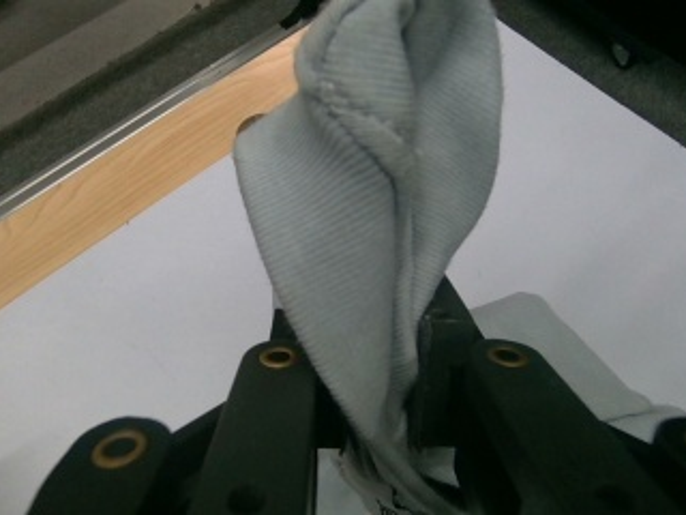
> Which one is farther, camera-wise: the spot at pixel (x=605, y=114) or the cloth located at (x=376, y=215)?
the spot at pixel (x=605, y=114)
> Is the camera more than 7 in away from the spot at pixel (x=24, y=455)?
yes
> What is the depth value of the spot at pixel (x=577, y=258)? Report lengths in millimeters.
about 361 mm
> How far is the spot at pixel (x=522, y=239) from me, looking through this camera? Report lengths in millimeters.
about 369 mm
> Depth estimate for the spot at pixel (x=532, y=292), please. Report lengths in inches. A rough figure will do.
about 14 in
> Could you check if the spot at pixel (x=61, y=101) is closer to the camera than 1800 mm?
yes
